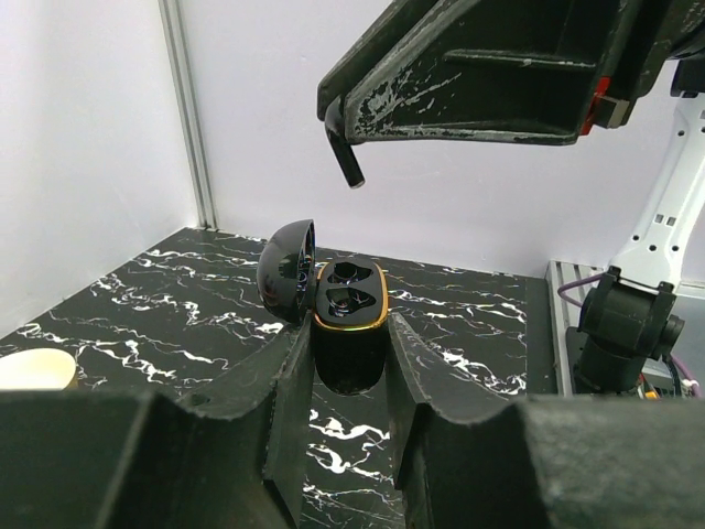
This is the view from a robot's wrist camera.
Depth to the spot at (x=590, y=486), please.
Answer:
Around 30 millimetres.
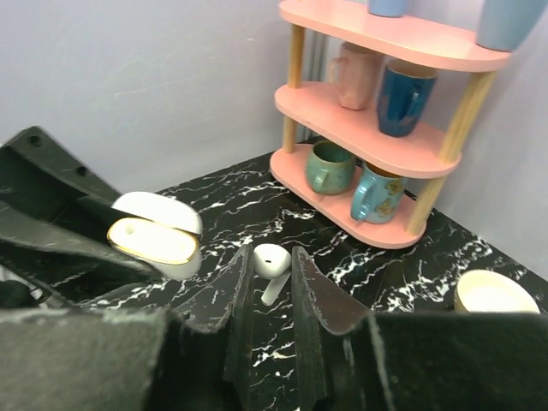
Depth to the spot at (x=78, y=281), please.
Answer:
Around 216 millimetres.
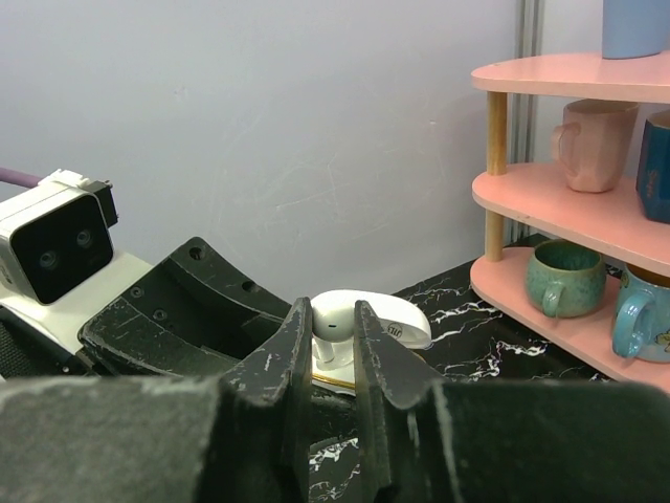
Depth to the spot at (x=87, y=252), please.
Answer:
Around 190 millimetres.
